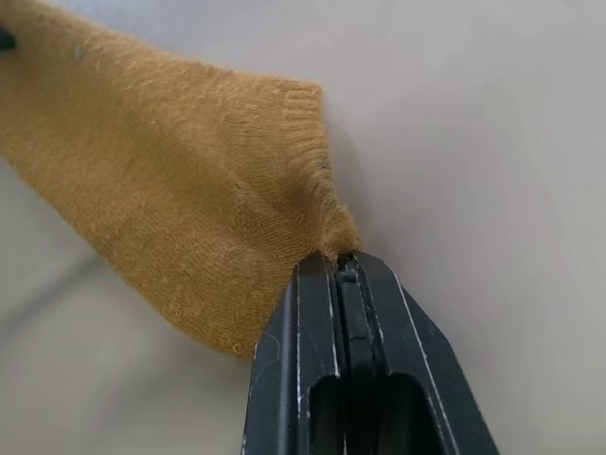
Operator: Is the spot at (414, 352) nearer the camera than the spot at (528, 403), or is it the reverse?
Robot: spot at (414, 352)
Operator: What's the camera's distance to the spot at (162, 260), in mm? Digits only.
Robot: 103
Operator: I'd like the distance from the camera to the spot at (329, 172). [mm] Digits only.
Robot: 98
